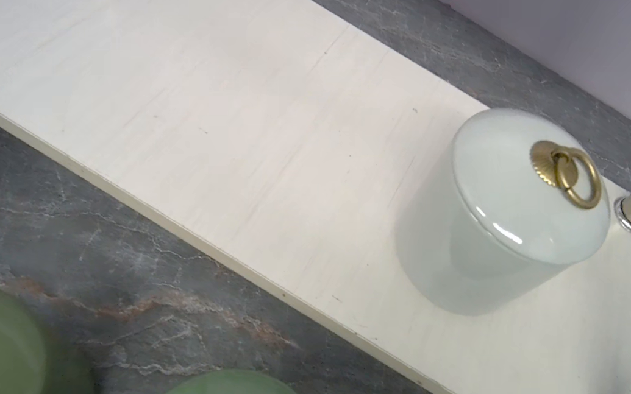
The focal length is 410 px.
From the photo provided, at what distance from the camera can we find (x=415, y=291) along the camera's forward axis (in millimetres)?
218

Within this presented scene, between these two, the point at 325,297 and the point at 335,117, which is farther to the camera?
the point at 335,117

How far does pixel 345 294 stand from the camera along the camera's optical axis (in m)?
0.21

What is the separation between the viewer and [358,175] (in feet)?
0.82

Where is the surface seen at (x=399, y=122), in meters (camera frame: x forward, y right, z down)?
(0.281, 0.059, -0.047)

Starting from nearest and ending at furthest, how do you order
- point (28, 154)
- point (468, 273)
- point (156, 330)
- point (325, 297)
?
1. point (468, 273)
2. point (325, 297)
3. point (156, 330)
4. point (28, 154)

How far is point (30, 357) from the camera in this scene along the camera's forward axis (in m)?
0.16

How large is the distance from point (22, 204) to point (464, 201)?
0.878 feet

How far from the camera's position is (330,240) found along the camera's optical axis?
0.23 metres

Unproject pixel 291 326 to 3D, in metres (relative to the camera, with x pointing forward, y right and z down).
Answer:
(0.263, -0.015, 0.079)

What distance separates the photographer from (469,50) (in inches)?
17.82

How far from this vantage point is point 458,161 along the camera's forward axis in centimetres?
16.6

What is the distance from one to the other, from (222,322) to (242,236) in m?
0.07

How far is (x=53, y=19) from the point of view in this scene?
0.27 meters

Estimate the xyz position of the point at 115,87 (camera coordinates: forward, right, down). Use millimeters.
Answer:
(251, -113, -57)

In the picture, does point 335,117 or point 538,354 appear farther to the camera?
point 335,117

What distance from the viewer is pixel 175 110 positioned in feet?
0.82

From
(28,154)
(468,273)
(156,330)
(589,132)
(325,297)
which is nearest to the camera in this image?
(468,273)

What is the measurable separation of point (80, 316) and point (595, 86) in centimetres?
52.8

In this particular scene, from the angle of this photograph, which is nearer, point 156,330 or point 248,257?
point 248,257

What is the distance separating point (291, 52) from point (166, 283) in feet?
0.55

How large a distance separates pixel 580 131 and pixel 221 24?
1.213 ft

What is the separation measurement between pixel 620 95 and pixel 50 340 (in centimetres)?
54.8
